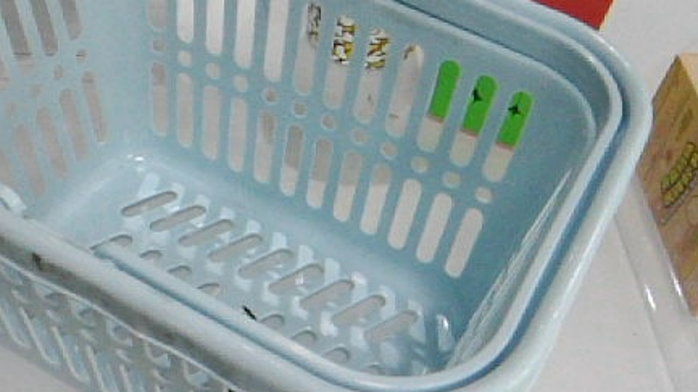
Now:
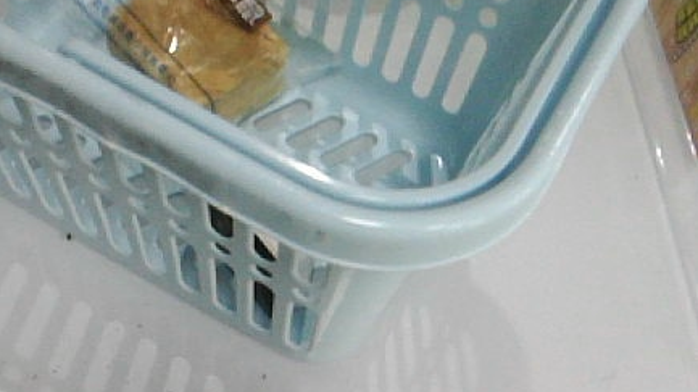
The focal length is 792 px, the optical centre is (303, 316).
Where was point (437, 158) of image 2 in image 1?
[442, 319]
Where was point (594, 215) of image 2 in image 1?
[596, 371]
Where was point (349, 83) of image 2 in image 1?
[357, 248]
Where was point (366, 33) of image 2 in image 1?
[372, 206]
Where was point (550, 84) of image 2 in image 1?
[540, 275]
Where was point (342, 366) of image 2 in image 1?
out of view
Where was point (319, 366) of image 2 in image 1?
out of view
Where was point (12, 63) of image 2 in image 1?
[54, 265]
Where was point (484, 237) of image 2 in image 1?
out of view
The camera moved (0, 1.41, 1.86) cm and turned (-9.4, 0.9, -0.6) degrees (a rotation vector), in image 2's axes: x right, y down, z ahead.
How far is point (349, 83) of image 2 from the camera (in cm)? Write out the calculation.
Same point in image 1: (357, 248)
Lens distortion: small
Corrected for the turn = (357, 248) rotated by (9.4, -0.9, 0.6) degrees = (347, 115)
Disparity in y = 115 − 83 = 32 px
Pixels from centre = 115 − 316 = -201 px
Depth = (focal length × move down − pixels from centre × move ahead) ÷ disparity = (792 × 1.41 − (-201) × 1.86) ÷ 32 = (1116.72 − (-373.86)) ÷ 32 = 1490.58 ÷ 32 = 46.6 cm
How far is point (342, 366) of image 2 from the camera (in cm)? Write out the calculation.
Same point in image 1: out of view, so can't triangulate
Depth by eye ≈ 39.8 cm
